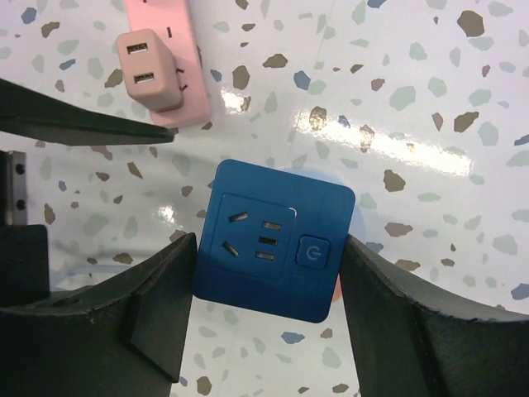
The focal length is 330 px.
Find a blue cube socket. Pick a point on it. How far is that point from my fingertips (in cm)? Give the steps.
Where the fingertips would meet: pixel (268, 242), depth ≈ 14.9 cm
Blue cube socket: pixel (274, 235), depth ≈ 13.3 cm
Forward = object depth − fingertip depth = 13.3 − 14.9 = -1.6 cm
Right of the fingertips ≈ 0.3 cm
Down from the fingertips ≈ -0.5 cm
Total distance = √(forward² + right² + down²) = √((-1.6)² + 0.3² + (-0.5)²) = 1.7 cm
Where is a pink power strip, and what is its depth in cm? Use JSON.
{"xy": [166, 16], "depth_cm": 23.6}
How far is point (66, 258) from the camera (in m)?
0.30
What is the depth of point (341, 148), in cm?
25.9
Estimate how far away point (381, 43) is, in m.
0.25
